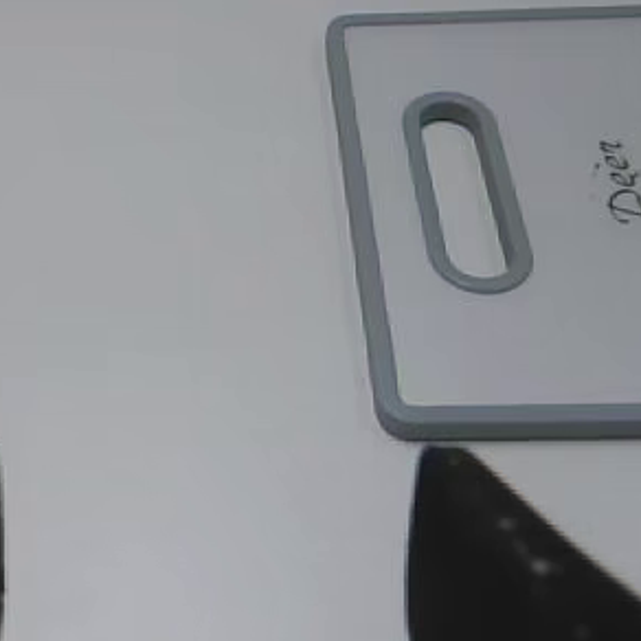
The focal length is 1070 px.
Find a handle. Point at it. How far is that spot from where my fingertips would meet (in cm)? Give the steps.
Where the fingertips would meet: pixel (203, 530), depth: about 12.0 cm
Handle: pixel (457, 108), depth: about 47.4 cm
Forward = object depth - fingertip depth = 47.4 - 12.0 = 35.4 cm
Right of the fingertips: about 11.8 cm
Down from the fingertips: about -9.0 cm
Straight-line distance = sqrt(forward^2 + right^2 + down^2) = sqrt(35.4^2 + 11.8^2 + (-9.0)^2) = 38.4 cm
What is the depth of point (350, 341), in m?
0.40
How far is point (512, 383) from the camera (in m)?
0.38
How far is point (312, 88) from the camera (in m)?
0.49
